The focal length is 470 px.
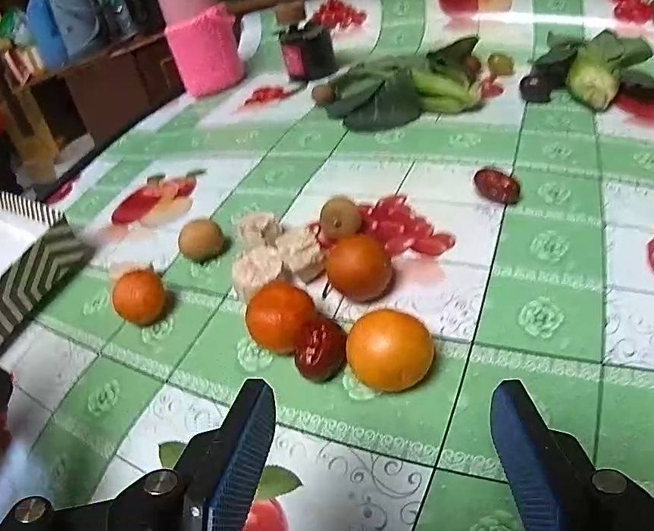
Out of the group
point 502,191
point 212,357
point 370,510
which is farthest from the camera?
point 502,191

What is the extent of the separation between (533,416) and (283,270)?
0.166 m

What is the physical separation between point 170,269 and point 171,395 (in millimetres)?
101

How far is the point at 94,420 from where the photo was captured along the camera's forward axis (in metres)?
0.209

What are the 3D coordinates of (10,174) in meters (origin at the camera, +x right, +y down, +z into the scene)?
(-2.593, -0.735, 3.118)

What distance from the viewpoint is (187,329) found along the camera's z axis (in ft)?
0.805

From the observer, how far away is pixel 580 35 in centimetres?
42.9

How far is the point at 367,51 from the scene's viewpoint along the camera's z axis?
53.4cm

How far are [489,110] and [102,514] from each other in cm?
37.2

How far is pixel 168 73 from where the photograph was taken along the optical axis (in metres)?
1.435

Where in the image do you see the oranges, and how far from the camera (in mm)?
[390,348], 173 mm

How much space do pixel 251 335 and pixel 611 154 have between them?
263 mm

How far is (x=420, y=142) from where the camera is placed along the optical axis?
0.333m

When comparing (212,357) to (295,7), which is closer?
(212,357)

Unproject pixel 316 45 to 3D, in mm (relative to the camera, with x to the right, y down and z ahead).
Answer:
(-16, -236, 465)

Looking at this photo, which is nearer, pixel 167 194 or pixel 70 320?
pixel 70 320

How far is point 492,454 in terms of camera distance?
15.6 cm

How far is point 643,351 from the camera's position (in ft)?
0.547
